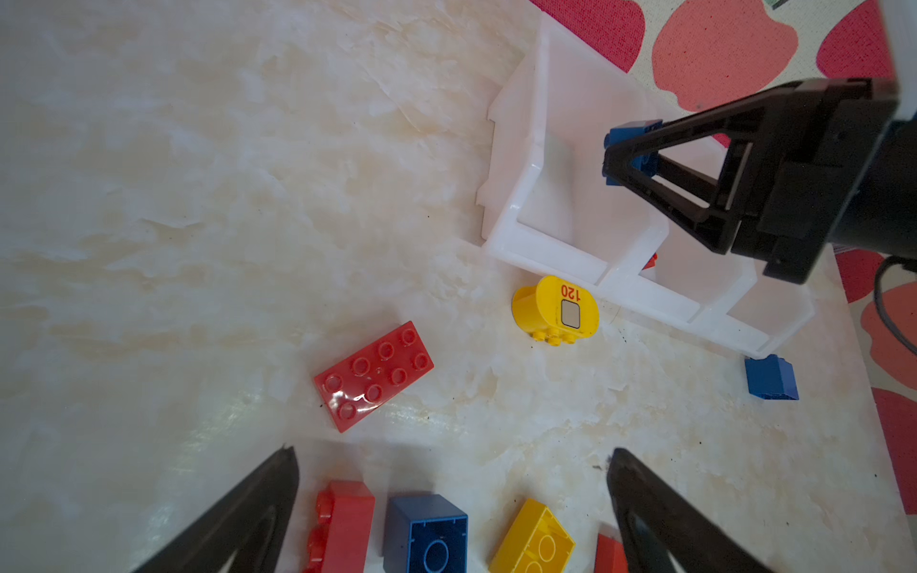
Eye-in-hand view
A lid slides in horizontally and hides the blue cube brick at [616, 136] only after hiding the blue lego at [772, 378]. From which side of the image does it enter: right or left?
right

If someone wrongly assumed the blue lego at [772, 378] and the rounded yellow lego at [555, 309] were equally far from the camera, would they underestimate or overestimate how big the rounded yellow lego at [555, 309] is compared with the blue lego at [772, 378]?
overestimate

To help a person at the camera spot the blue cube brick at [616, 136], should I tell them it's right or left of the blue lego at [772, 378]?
left

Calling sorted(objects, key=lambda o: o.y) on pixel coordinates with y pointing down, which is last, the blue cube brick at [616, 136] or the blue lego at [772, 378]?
the blue lego

